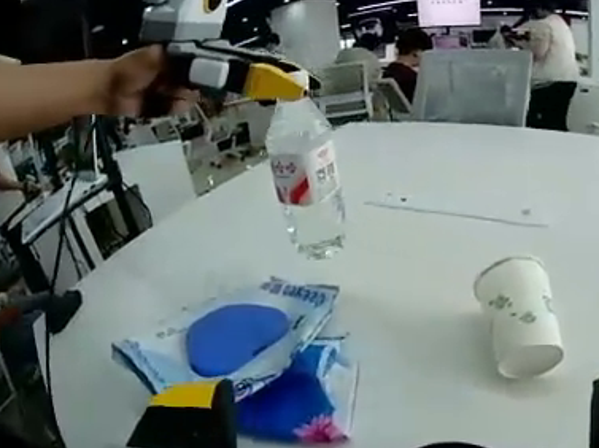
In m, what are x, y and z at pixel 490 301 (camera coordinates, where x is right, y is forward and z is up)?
(0.146, 0.227, -0.061)

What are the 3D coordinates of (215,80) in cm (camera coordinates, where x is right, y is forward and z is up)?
(-7.4, 24.9, 11.2)

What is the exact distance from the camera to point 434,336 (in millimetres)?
277

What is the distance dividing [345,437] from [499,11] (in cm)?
626.9

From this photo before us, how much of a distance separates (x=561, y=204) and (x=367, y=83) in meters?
2.494

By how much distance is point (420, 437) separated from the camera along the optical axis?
0.196m

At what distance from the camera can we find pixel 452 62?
1.029 metres

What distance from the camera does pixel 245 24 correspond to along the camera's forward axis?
17.416 feet

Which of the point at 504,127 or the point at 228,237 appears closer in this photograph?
the point at 228,237

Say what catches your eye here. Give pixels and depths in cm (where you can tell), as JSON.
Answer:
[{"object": "clear water bottle", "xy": [305, 178]}, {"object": "paper cup", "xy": [518, 316], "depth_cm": 19.6}]

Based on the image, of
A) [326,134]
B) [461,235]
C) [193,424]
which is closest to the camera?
[193,424]

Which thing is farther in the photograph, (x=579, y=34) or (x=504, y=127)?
(x=579, y=34)

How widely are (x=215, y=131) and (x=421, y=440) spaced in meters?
4.705

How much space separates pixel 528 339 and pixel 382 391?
0.124 m

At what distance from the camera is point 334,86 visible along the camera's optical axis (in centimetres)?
274.8

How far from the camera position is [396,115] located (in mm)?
2288

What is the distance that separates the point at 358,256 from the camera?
1.400 ft

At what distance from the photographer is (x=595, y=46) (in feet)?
9.871
